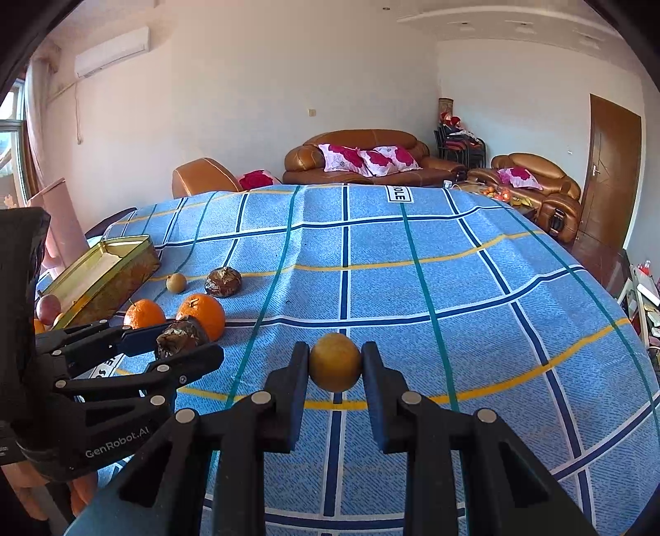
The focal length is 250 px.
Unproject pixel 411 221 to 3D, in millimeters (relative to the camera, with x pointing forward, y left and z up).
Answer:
(310, -102, 81)

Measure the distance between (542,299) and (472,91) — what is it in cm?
441.9

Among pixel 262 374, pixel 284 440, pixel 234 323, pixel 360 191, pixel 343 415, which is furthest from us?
pixel 360 191

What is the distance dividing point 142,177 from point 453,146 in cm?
390.5

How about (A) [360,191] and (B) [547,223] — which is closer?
(A) [360,191]

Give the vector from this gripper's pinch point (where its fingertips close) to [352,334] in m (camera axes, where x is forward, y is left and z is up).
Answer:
(0.074, -0.015, -0.005)

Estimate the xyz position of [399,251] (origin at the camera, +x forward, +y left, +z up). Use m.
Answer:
(0.282, -0.076, 0.037)

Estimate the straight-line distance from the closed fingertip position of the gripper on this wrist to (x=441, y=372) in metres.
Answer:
0.088

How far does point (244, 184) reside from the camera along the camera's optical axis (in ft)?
5.888

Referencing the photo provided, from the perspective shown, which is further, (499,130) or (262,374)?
(499,130)

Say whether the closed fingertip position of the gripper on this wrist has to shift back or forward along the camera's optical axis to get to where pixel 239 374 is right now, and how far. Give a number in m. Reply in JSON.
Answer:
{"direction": "forward", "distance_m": 0.046}

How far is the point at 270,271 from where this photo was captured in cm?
28.6

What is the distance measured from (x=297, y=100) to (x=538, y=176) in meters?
3.040

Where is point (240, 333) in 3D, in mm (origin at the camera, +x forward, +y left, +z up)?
(211, 82, -44)

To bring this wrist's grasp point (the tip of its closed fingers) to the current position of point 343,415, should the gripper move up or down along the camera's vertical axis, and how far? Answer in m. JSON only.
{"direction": "down", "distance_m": 0.048}

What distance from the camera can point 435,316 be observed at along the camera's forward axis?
0.673 feet

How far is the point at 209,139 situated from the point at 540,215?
345.2 centimetres

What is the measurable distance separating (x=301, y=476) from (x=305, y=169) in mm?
2526

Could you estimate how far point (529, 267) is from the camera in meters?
0.189

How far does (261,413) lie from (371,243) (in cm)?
25.0

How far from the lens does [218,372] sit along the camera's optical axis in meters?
0.176

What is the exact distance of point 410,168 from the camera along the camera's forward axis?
2.553m

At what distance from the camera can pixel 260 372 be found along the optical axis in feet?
0.572

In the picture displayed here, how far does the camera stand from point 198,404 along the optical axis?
15.2cm

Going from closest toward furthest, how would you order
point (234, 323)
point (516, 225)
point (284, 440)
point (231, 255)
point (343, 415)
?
point (284, 440), point (343, 415), point (234, 323), point (516, 225), point (231, 255)

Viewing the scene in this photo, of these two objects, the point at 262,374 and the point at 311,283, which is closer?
the point at 262,374

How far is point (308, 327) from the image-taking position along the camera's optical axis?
0.213 metres
